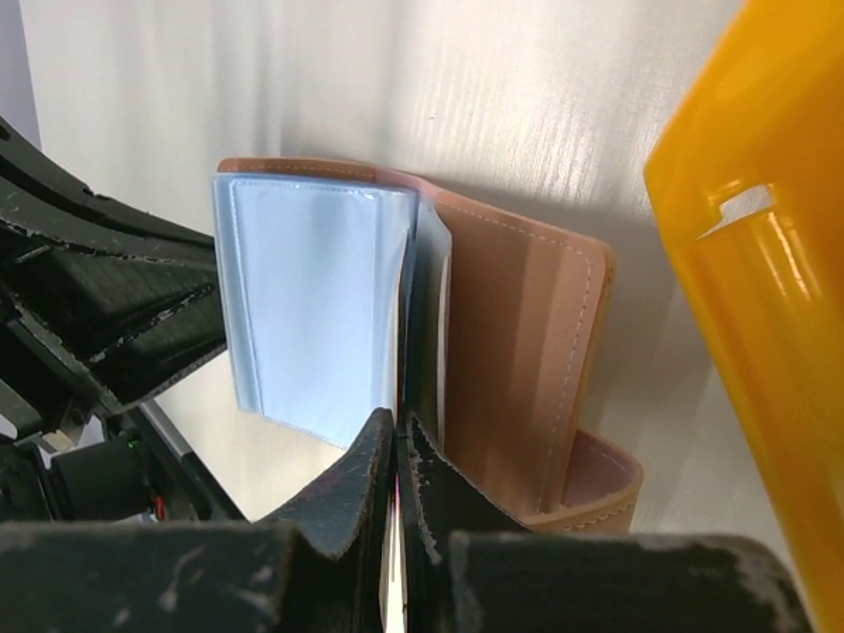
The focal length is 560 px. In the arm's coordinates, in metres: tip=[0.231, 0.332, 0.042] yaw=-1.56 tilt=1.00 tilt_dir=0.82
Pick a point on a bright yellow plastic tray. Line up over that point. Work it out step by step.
Bright yellow plastic tray: pixel (776, 286)
Spot straight below the gripper: (444, 403)
Offset right in the image ~ 0.086 m
Offset up in the image ~ 0.047 m
Image right, in the arm's axes = (cos(yaw), sin(yaw)) = (cos(-1.56), sin(-1.56)) = (0.011, -1.000)
Image up, in the arm's axes = (-sin(yaw), cos(yaw)) = (1.000, 0.011)
Move = offset right * image right + offset up * image up = 0.086 * (0.011, -1.000) + 0.047 * (1.000, 0.011) = (0.048, -0.085) m
New position = tip + move = (0.231, 0.332) + (0.048, -0.085) = (0.279, 0.247) m
Length of the move = sqrt(0.048**2 + (-0.085)**2) = 0.098 m
Lined up to begin with (within 0.02 m)? 0.098 >= 0.02, so no
